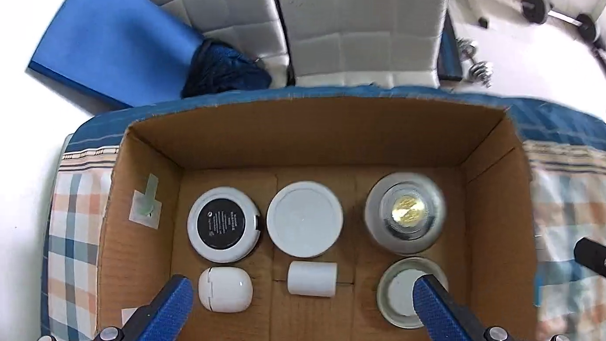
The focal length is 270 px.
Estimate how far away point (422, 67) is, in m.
0.625
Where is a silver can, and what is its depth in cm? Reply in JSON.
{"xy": [405, 213], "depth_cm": 19.9}
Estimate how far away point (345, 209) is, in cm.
26.4
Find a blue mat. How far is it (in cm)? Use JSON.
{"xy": [103, 40], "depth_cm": 39.8}
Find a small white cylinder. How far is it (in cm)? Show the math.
Pixel: (312, 279)
Endpoints: (287, 277), (337, 280)
Span in the image = √((337 - 287)² + (280 - 277)²) = 50 px
True span ≈ 4.4 cm
Depth = focal length × true span / span in the image = 270 × 4.4 / 50 = 23.8 cm
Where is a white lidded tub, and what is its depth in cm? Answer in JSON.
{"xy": [304, 219], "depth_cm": 23.2}
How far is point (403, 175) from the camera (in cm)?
21.0
